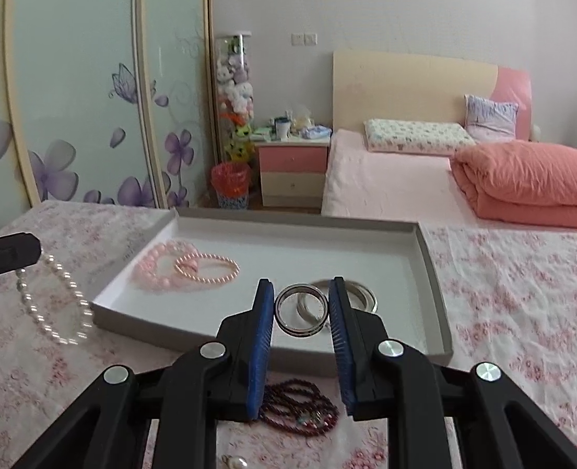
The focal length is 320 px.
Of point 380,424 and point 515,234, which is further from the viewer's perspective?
point 515,234

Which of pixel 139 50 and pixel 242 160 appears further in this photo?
pixel 242 160

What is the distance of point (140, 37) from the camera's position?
1.264 meters

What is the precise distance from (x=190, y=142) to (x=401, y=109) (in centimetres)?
144.1

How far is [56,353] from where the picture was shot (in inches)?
9.55

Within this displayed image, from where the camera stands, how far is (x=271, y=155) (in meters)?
2.032

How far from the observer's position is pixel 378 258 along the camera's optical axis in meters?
0.371

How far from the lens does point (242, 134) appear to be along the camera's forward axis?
2.117m

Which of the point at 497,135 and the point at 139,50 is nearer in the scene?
the point at 139,50

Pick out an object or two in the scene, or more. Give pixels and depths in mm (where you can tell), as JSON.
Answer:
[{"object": "small pearl pendant", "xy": [236, 464], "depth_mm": 167}, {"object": "dark red bead bracelet", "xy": [303, 407]}, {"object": "tray", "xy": [433, 281], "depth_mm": 288}, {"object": "silver bangle", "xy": [300, 310]}, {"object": "floral tablecloth", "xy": [564, 313], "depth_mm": 249}]

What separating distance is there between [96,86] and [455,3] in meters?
2.277

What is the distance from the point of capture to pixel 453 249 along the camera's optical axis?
0.381 metres

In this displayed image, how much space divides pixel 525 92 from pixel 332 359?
2.508 meters

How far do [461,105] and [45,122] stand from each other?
93.49 inches

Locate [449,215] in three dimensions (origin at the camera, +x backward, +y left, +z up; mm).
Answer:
(-1094, -600, 63)

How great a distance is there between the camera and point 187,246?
394 millimetres

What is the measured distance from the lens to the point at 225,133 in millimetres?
2239

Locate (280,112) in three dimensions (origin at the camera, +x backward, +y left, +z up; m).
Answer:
(-2.226, 0.062, 0.882)
